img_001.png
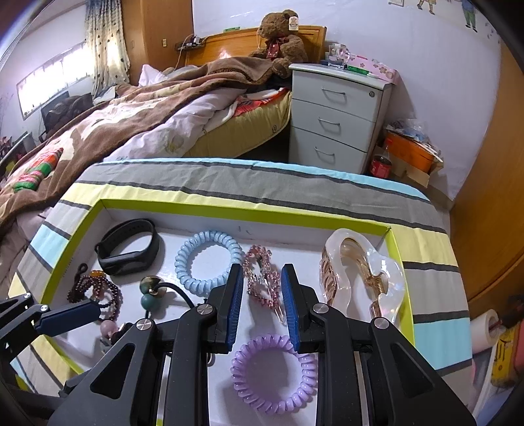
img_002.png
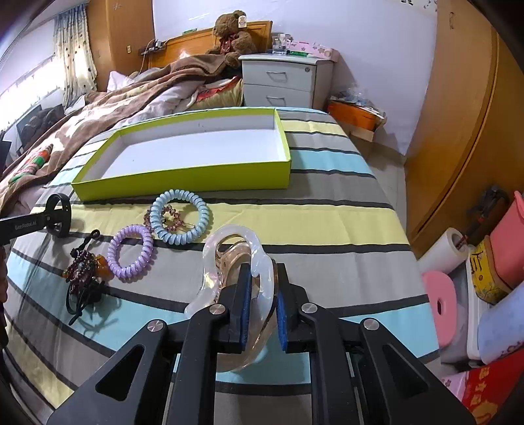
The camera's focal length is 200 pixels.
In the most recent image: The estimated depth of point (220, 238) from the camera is 130 mm.
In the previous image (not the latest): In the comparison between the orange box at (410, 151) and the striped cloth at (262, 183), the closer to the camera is the striped cloth.
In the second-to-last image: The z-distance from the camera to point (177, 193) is 211 mm.
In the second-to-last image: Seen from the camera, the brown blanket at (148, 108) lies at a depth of 699 mm.
